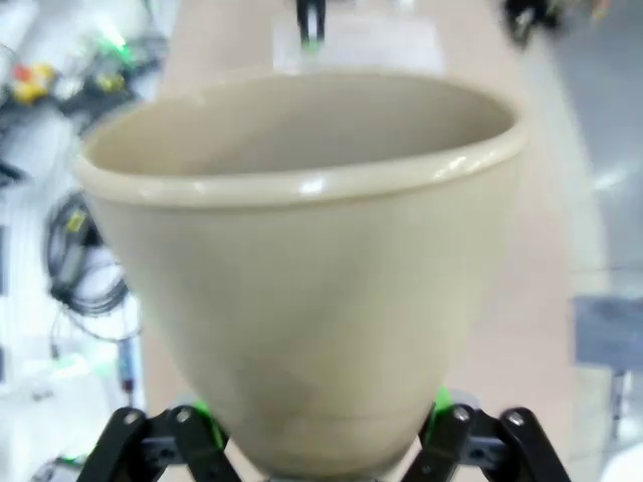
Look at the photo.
- Pixel [605, 235] or pixel [592, 410], farther from camera? Answer in JSON.
- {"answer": "pixel [605, 235]"}
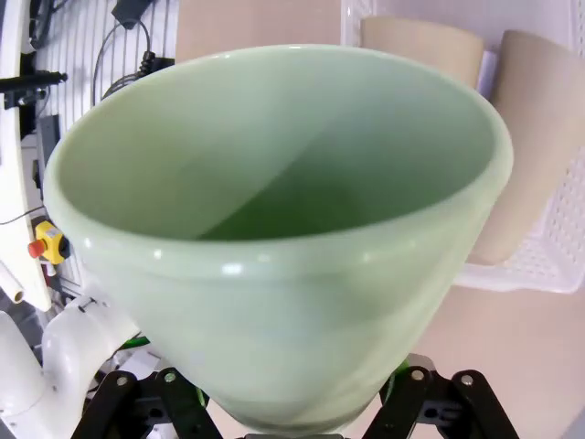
- The tan cups located at [539, 137] or pixel [86, 326], farther from camera? Answer in JSON.
- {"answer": "pixel [86, 326]"}
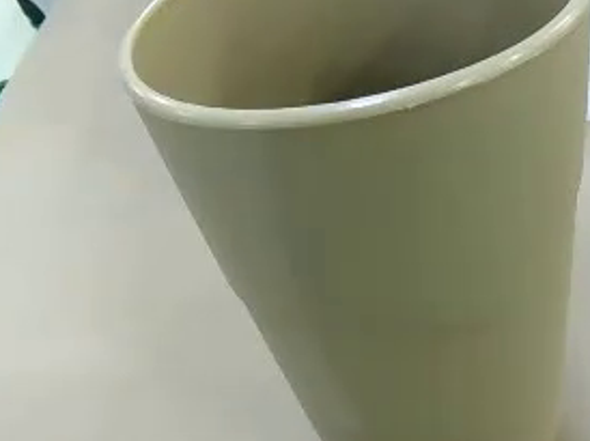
- The cup located at [388, 222] or pixel [173, 414], farther from camera? Answer in JSON.
- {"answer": "pixel [173, 414]"}
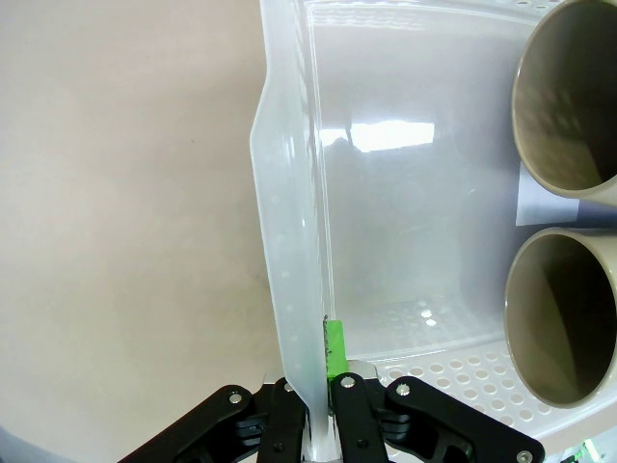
- The thin wall located at [289, 240] or pixel [467, 180], farther from camera? Answer in JSON.
- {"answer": "pixel [467, 180]"}
